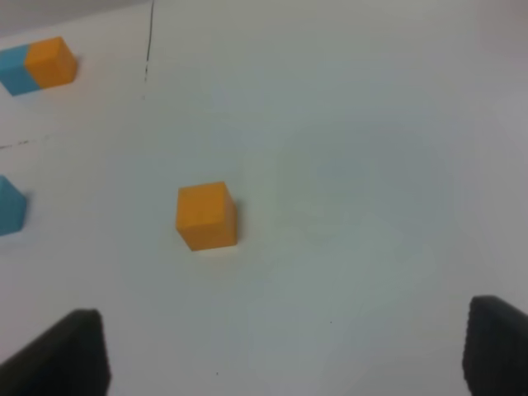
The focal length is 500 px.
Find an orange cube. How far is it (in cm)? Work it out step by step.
Pixel: (206, 214)
Opposite edges: (201, 184), (210, 247)
Size in pixels = √((210 - 201)² + (247 - 184)²) = 64 px
True size ≈ 4.6 cm
Distance from the camera = focal length × true size / size in pixels = 500 × 4.6 / 64 = 35.9 cm
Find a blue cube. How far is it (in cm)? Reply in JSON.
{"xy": [11, 200], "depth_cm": 40.8}
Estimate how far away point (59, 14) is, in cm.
58.8
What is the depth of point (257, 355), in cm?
31.8
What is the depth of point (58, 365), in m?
0.096
